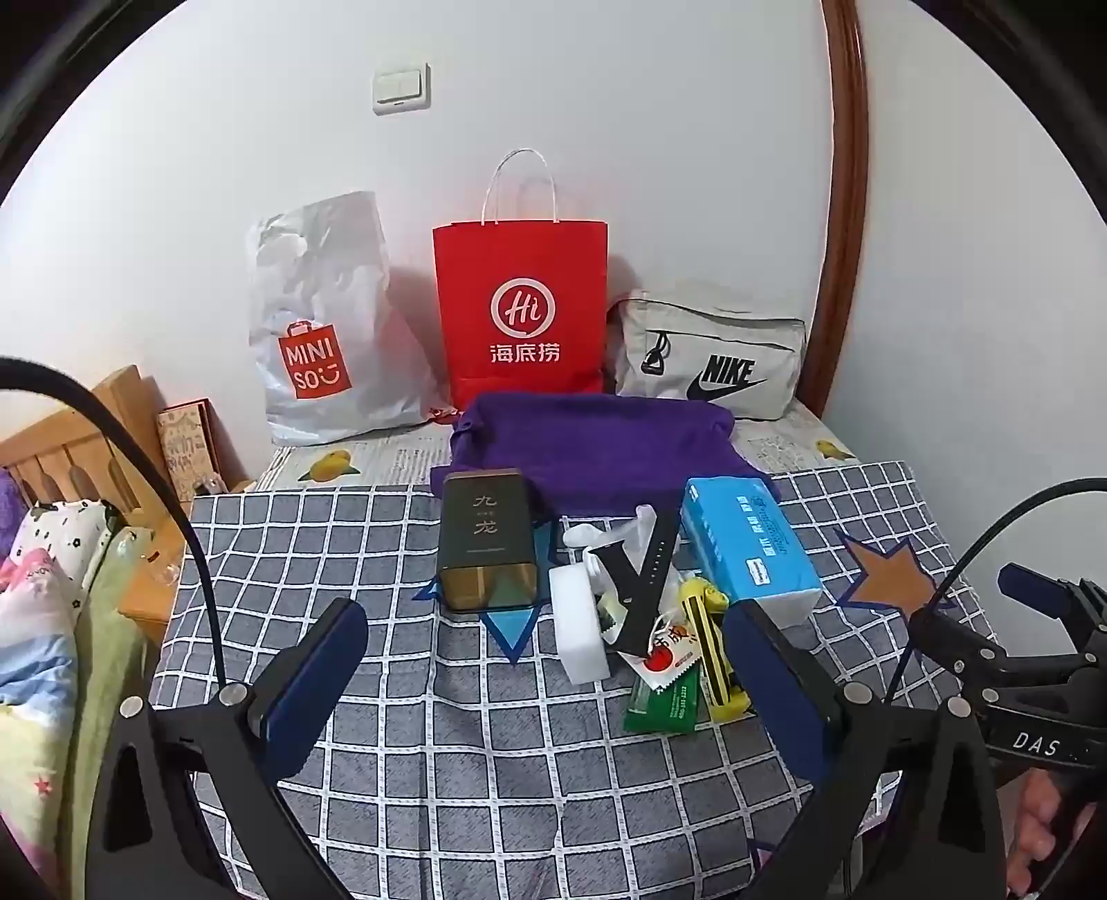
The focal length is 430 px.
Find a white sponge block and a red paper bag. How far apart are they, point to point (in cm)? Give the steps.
White sponge block: pixel (582, 654), depth ≈ 26.8 cm
Red paper bag: pixel (520, 289), depth ≈ 51.4 cm
Gap in the image plane ≈ 37.0 cm
Depth gap = 51.4 − 26.8 = 24.6 cm
Distance = √(gap in the image plane² + depth gap²) = √(37.0² + 24.6²) = 44.4 cm
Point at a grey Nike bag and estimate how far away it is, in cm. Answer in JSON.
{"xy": [690, 342], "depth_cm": 56.9}
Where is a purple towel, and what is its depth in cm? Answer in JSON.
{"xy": [597, 454], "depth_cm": 52.8}
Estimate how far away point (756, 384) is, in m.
0.591
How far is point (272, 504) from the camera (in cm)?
41.5
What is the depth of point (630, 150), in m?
0.516
